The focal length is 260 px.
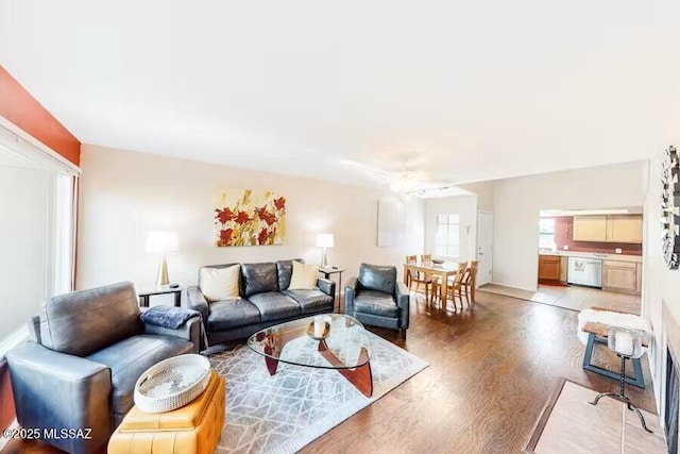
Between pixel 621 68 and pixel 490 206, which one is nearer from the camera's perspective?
pixel 621 68

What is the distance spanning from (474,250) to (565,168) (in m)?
3.02

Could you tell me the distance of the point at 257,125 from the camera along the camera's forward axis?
241 centimetres

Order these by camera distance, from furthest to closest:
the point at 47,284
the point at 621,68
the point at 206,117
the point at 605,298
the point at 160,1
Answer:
1. the point at 605,298
2. the point at 47,284
3. the point at 206,117
4. the point at 621,68
5. the point at 160,1

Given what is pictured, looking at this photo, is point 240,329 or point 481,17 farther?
point 240,329

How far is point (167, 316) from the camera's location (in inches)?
92.0

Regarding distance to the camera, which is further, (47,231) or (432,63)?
(47,231)

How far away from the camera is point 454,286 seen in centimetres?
486

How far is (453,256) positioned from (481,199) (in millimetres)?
1598

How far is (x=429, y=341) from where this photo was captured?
3.34 meters

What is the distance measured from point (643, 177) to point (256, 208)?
210 inches

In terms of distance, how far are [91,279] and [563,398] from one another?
4997 mm

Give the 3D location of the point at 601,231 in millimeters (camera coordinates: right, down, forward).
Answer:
(6623, 107, 6664)

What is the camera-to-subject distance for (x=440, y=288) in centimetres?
487

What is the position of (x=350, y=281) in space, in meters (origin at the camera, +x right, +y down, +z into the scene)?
(0.15, 0.83, 4.03)

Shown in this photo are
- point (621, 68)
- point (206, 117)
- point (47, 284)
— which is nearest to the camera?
point (621, 68)

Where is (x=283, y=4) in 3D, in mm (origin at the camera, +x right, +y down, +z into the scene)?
(-232, -906, 1075)

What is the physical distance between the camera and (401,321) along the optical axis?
3430 millimetres

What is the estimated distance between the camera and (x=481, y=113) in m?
2.03

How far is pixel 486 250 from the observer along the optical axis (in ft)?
22.0

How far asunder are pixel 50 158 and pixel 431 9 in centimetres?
308

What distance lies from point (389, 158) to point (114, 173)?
3356mm

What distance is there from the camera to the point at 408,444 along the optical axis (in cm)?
179
